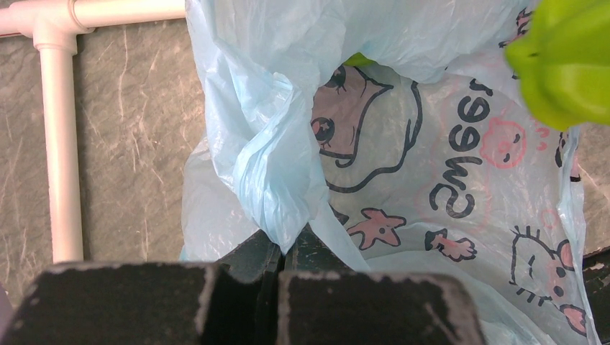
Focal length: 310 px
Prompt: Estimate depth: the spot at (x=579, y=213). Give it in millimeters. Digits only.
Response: 236

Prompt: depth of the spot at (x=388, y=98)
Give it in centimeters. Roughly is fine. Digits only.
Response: 28

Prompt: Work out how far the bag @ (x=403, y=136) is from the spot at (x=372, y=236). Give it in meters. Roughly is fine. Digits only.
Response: 0.09

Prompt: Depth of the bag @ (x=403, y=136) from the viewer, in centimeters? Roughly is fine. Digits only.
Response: 28

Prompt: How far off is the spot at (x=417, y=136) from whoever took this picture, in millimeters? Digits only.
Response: 276

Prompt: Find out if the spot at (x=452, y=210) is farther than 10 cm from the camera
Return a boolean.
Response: true

